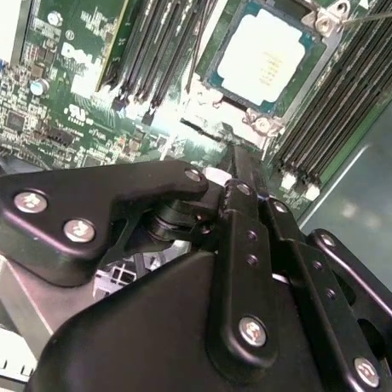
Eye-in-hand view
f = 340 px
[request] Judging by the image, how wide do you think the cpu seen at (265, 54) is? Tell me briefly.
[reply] 4.4 cm, roughly.
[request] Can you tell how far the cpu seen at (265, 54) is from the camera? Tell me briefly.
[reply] It's roughly 20.3 cm from the lens.
